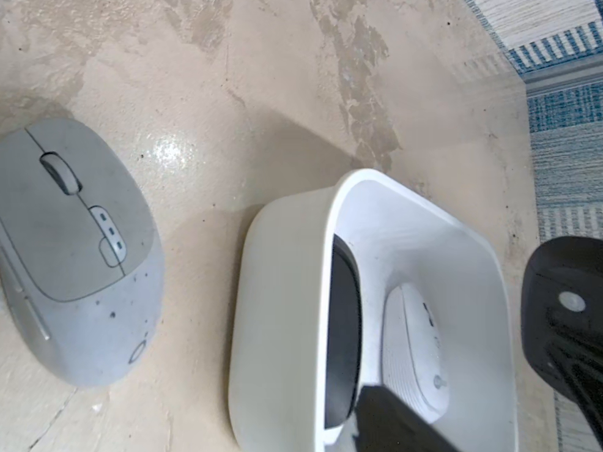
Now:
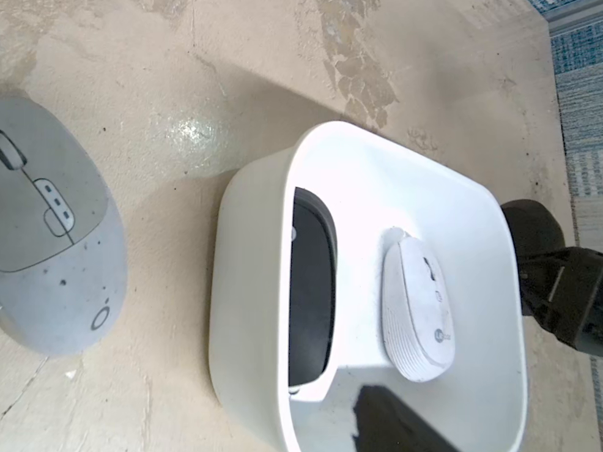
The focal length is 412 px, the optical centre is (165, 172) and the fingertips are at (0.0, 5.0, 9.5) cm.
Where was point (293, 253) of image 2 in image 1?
[330, 297]
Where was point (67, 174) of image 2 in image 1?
[120, 202]
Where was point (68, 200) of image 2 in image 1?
[121, 230]
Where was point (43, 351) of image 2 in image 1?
[75, 383]
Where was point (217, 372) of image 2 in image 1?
[237, 410]
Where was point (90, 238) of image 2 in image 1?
[139, 270]
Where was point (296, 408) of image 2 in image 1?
out of view
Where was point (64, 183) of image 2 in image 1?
[117, 212]
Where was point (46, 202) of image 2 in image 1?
[101, 230]
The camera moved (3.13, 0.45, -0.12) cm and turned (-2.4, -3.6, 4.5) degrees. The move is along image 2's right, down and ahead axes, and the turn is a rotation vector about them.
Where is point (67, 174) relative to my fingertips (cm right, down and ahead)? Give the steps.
Same point in image 1: (120, 202)
Lens distortion: small
With the camera's turn undone = (120, 202) rotated by (2.4, 3.6, -4.5) degrees = (148, 187)
Parallax in x = 148 - 67 = 81 px
Pixels from centre = 148 - 165 = -17 px
Depth = (focal length * move right - pixels from centre * move ahead) / parallax = (412 * 3.13 - (-17) * (-0.12)) / 81 = (1289.56 - 2.04) / 81 = 1287.52 / 81 = 15.9 cm
Right of the camera = (x - centre x) * depth / focal length = (67 - 165) * 15.9 / 412 = -3.8 cm
Down from the camera = (y - centre y) * depth / focal length = (174 - 172) * 15.9 / 412 = 0.1 cm
Offset = (right, down, depth) - fingertips = (-3.8, 0.1, 15.9) - (0.0, 5.0, 9.5) = (-3.8, -4.9, 6.4) cm
Between the fingers? no
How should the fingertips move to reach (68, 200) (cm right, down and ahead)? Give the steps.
Same point in image 1: (121, 230)
Lens distortion: small
With the camera's turn undone = (121, 230) rotated by (2.4, 3.6, -4.5) degrees = (151, 215)
Parallax in x = 151 - 68 = 83 px
Pixels from centre = 151 - 165 = -14 px
Depth = (focal length * move right - pixels from centre * move ahead) / parallax = (412 * 3.13 - (-14) * (-0.12)) / 83 = (1289.56 - 1.68) / 83 = 1287.88 / 83 = 15.5 cm
Right of the camera = (x - centre x) * depth / focal length = (68 - 165) * 15.5 / 412 = -3.6 cm
Down from the camera = (y - centre y) * depth / focal length = (200 - 172) * 15.5 / 412 = 1.1 cm
Offset = (right, down, depth) - fingertips = (-3.6, 1.1, 15.5) - (0.0, 5.0, 9.5) = (-3.6, -3.9, 6.0) cm
Between the fingers? no
